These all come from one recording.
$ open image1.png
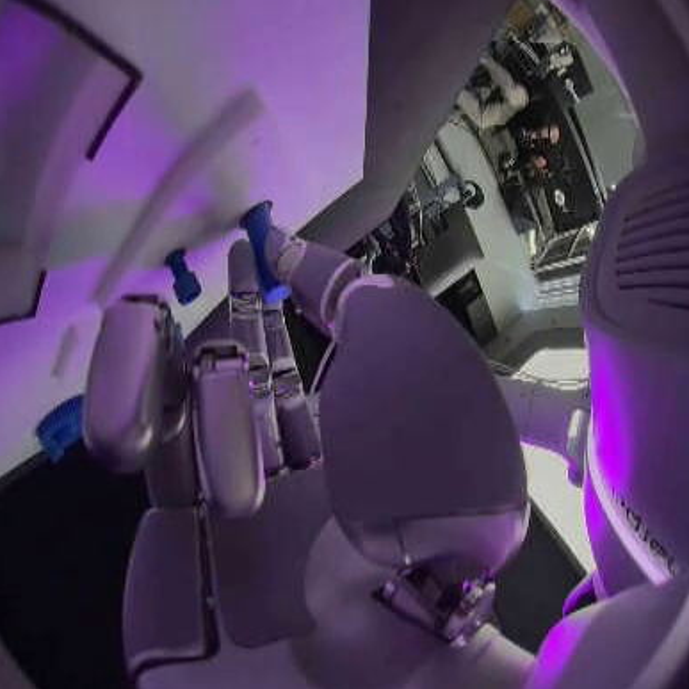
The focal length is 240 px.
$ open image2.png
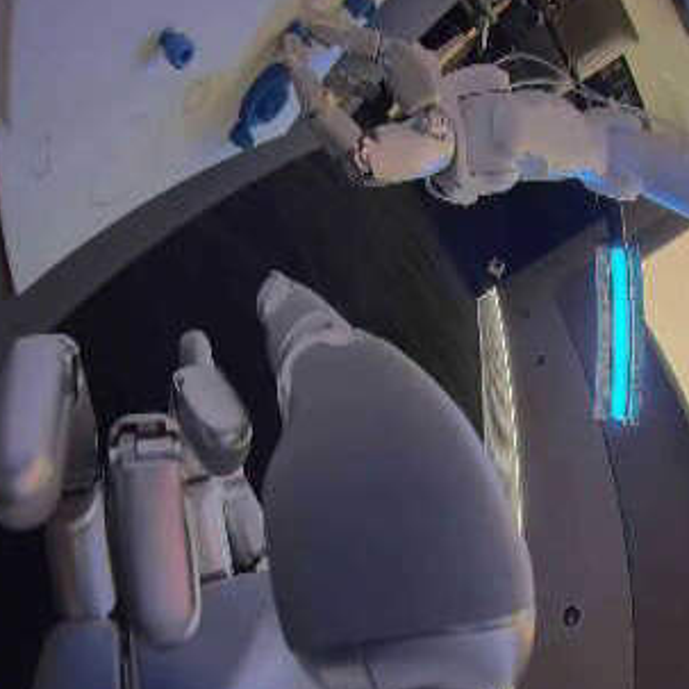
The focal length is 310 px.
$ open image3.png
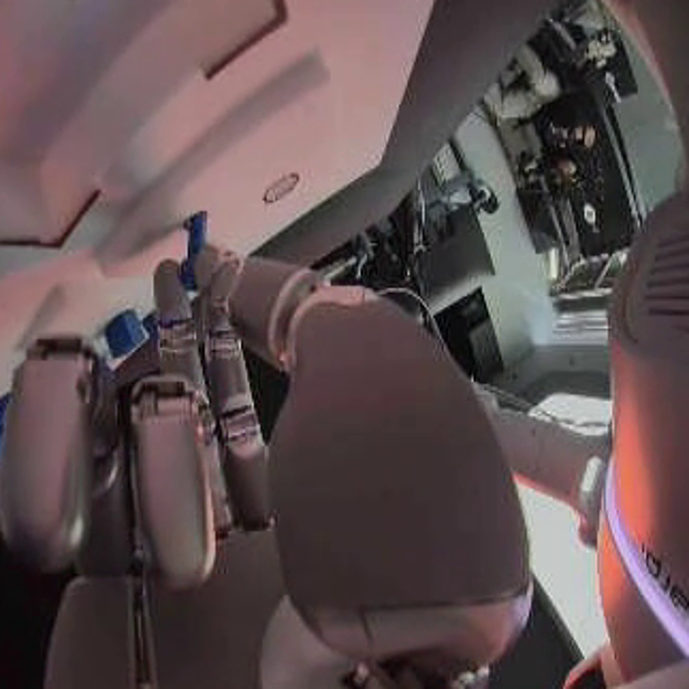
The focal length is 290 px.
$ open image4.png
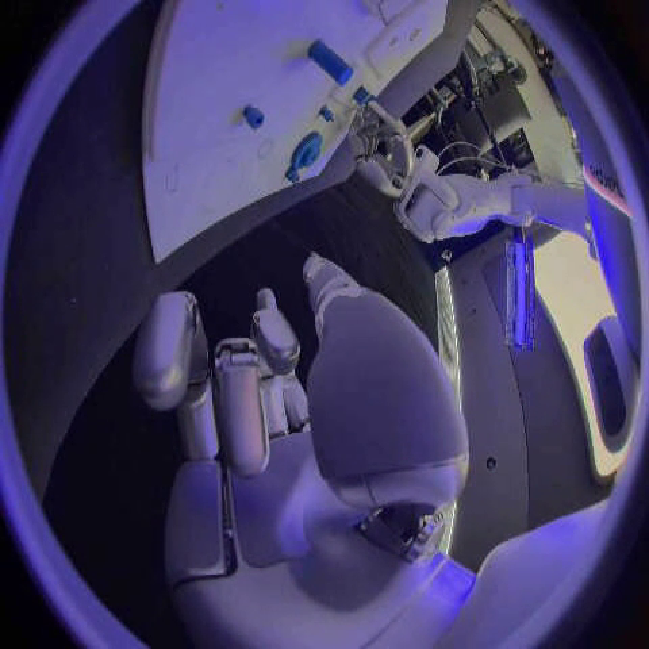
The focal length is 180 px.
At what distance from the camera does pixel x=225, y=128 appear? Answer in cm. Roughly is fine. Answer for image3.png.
8 cm.

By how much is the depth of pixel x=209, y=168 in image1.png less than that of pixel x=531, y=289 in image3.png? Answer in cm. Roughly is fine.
291 cm.

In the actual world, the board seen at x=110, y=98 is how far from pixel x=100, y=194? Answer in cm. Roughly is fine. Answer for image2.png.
7 cm.

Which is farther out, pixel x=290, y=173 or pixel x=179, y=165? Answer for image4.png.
Pixel x=290, y=173.

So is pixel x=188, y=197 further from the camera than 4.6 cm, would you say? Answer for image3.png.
Yes.

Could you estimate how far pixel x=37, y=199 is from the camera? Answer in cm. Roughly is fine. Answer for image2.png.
10 cm.

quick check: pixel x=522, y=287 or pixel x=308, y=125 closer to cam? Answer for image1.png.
Pixel x=308, y=125.

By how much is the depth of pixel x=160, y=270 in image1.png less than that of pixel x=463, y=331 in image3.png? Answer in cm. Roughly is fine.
298 cm.

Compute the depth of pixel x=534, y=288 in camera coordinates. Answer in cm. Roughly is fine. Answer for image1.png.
276 cm.

